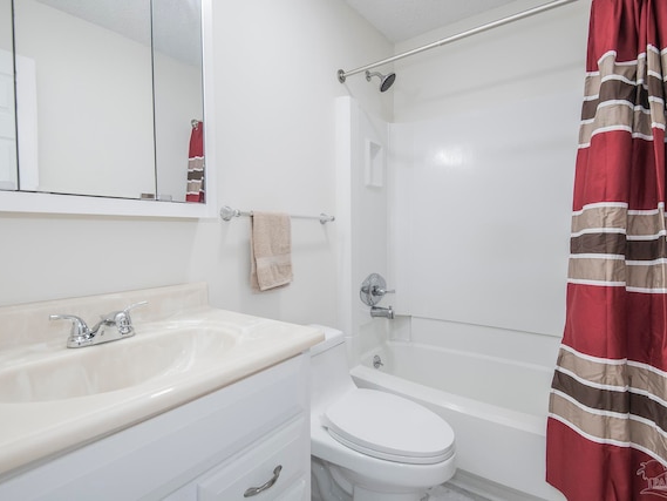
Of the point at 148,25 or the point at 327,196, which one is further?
the point at 327,196

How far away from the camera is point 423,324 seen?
2.22 metres

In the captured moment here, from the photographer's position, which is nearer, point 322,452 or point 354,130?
point 322,452

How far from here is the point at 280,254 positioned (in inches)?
54.6

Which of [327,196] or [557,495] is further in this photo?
[327,196]

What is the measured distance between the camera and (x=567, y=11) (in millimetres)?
1782

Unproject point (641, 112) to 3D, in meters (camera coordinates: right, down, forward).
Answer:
(1.04, -0.47, 1.12)

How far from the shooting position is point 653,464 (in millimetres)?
1022

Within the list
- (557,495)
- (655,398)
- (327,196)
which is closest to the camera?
(655,398)

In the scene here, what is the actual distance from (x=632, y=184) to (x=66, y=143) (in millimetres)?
1717

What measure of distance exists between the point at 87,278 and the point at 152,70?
67 cm

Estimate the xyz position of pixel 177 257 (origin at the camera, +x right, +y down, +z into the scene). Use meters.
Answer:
(-0.52, 0.02, 1.09)

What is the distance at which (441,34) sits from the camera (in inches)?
85.0

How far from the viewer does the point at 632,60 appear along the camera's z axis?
3.84 feet

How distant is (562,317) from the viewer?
5.89 feet

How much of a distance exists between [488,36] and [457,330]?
1.80m

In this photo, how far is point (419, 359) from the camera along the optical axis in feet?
7.14

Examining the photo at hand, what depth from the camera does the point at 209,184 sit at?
1139mm

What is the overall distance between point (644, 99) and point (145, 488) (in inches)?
67.8

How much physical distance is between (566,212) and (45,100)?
220cm

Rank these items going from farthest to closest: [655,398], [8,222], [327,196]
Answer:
[327,196], [655,398], [8,222]

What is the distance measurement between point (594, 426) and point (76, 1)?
1.97m

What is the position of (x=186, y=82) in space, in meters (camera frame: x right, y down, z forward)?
(-0.49, -0.57, 1.11)
